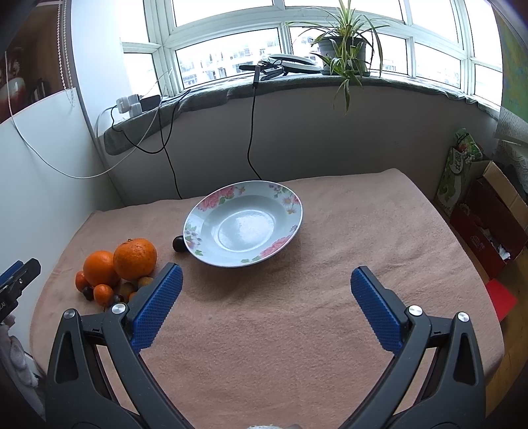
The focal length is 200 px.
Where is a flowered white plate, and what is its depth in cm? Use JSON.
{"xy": [244, 222], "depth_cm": 32.3}
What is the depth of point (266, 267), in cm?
25.6
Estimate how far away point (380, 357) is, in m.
0.135
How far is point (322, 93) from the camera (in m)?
0.419
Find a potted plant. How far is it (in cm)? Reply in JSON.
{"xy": [343, 57], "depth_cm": 29.1}
